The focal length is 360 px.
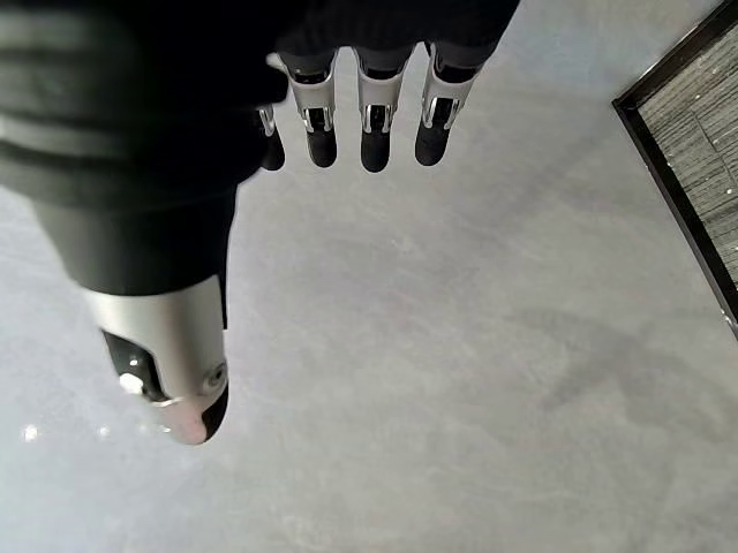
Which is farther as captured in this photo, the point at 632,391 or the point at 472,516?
the point at 632,391

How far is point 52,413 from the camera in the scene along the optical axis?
34.8 cm

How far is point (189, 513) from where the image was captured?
33.9 centimetres

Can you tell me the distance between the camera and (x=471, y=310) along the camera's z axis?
1.547 ft

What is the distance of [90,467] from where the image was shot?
0.338m

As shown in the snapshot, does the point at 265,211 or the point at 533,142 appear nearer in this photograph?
the point at 265,211

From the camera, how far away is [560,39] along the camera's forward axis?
1.686 ft

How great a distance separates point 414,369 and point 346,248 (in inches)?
6.84

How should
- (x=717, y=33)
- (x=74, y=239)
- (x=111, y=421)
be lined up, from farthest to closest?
1. (x=717, y=33)
2. (x=111, y=421)
3. (x=74, y=239)

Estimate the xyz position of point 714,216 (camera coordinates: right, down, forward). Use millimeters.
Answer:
(629, -136, 624)

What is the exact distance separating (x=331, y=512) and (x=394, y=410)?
0.389 ft

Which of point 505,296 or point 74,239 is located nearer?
point 74,239

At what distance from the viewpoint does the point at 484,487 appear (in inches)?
15.63

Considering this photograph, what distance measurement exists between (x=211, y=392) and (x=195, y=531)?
32.9cm

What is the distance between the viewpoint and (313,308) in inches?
17.01

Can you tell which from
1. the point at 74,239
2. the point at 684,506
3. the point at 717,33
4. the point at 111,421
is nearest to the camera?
the point at 74,239

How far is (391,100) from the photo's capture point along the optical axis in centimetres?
15.2

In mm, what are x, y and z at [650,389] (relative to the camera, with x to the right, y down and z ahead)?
(396, 127, 481)

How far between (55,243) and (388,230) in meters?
0.450

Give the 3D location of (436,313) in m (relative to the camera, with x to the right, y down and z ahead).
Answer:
(0.108, 0.025, 0.460)

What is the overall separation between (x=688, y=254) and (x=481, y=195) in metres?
0.364

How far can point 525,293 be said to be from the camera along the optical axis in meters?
0.497

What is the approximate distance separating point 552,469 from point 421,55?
566 millimetres
